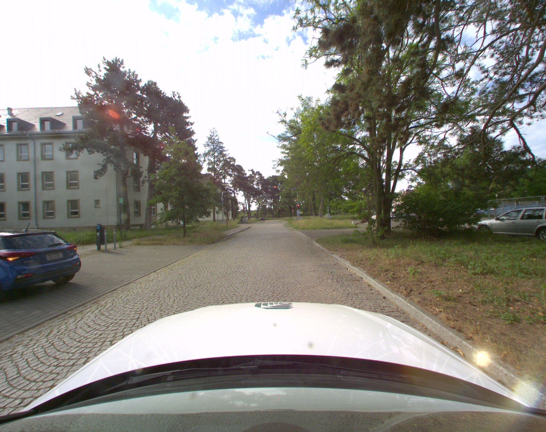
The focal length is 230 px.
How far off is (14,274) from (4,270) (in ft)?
0.62

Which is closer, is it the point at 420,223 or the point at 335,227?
the point at 420,223

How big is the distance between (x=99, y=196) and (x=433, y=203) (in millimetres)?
32626

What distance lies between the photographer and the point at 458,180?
387 inches

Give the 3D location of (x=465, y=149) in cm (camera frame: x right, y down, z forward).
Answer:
(704, -241, 847)

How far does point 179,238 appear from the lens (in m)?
16.1

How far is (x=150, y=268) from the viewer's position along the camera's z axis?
25.4 ft

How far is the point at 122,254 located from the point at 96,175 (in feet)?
63.9

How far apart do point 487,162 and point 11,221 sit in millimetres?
43772

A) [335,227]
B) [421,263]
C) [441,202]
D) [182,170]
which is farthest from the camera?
[335,227]

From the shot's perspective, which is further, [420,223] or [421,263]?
[420,223]

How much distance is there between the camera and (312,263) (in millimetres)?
7059

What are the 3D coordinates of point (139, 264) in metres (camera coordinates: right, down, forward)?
(-5.00, 1.77, 8.53)

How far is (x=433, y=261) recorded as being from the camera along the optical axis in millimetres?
5494

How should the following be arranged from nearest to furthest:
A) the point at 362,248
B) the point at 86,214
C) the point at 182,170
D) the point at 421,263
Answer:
the point at 421,263 → the point at 362,248 → the point at 182,170 → the point at 86,214

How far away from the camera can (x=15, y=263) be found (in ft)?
15.5

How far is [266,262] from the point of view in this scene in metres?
7.67

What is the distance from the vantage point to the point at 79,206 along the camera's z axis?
27.1m

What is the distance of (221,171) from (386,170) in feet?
160

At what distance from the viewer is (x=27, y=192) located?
27200mm

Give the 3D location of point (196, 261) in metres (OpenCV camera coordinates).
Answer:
(-2.82, 1.65, 8.38)

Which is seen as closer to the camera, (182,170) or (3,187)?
(182,170)

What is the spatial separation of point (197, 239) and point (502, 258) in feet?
46.2
